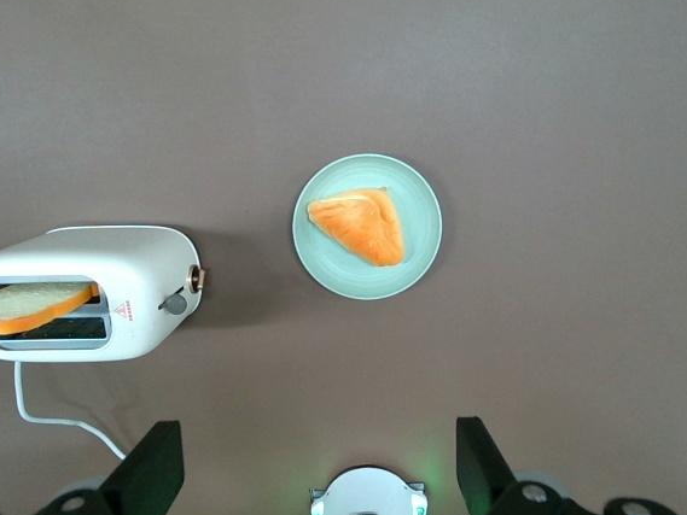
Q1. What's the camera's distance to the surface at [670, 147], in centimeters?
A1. The camera is 60.1 centimeters from the surface at [670, 147].

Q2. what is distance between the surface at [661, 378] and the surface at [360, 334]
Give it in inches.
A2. My estimate is 18.2 inches.

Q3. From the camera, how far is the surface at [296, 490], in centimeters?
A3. Roughly 76.9 centimeters from the viewpoint.

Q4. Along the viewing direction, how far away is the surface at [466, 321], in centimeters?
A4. Maybe 67.7 centimeters.

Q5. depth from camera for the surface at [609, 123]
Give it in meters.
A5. It's about 0.596 meters away.

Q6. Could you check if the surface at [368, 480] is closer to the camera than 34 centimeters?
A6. No

